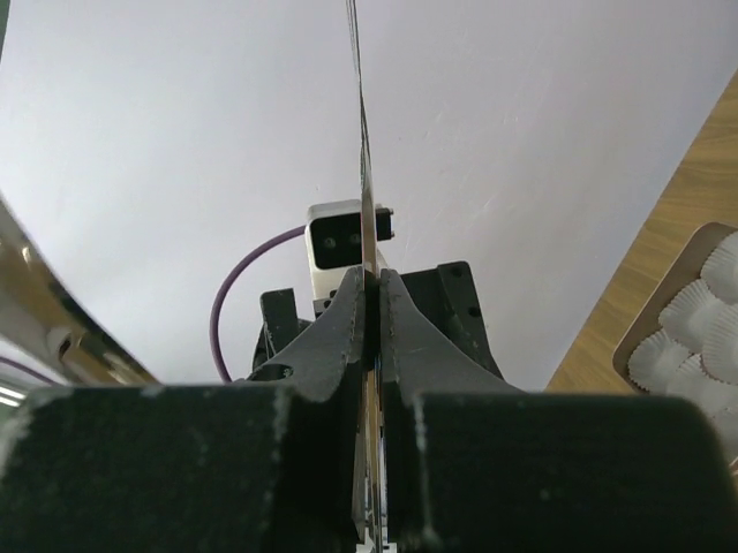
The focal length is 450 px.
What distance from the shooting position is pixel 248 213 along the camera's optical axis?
2.143 ft

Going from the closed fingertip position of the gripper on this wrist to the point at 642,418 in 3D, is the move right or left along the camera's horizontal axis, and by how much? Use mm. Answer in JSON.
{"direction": "right", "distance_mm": 21}

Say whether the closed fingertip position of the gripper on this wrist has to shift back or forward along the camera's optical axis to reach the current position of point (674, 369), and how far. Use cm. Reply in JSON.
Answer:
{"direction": "forward", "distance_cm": 31.8}

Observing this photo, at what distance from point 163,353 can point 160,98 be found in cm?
37.4

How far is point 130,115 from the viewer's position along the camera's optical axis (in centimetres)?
61.9

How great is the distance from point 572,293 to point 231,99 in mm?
570

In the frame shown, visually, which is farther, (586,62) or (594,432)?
(586,62)

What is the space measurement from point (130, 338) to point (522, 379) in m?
0.613

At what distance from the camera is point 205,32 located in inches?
23.53

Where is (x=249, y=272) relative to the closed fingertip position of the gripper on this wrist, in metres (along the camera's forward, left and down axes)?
(0.515, 0.182, -0.026)

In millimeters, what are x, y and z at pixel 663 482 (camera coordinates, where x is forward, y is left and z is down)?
(30, -20, 14)

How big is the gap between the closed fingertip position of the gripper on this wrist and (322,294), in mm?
174

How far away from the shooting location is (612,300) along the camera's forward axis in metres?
0.653

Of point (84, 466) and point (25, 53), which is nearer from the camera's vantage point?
point (84, 466)

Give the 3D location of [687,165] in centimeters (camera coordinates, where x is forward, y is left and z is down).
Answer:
(63.2, -44.5, -16.1)

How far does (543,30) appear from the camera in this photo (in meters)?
0.623

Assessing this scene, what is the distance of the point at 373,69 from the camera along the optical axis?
2.093 ft

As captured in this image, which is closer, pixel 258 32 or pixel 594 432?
pixel 594 432

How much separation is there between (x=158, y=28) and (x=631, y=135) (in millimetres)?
673

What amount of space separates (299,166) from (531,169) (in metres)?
0.335

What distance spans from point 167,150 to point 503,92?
18.98 inches

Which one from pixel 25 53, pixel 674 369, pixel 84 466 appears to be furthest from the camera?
pixel 25 53

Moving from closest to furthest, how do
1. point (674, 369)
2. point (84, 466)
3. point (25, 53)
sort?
1. point (84, 466)
2. point (674, 369)
3. point (25, 53)

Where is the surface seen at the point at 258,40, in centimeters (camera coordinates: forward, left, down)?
(60.2, 15.5, -32.1)

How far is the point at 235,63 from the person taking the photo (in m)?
0.608

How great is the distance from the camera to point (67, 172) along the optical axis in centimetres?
63.5

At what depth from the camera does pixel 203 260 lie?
2.184ft
